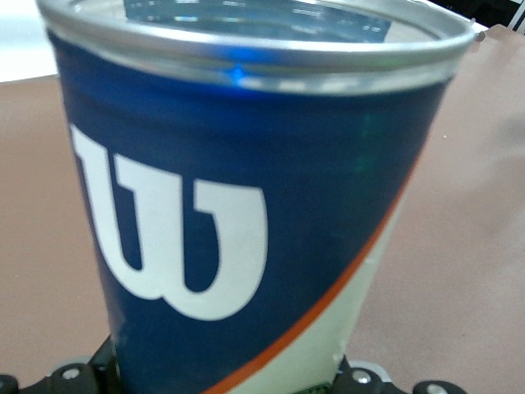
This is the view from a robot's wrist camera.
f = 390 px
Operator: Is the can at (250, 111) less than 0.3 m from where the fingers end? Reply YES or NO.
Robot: YES
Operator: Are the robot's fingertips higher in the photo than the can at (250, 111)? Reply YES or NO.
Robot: NO
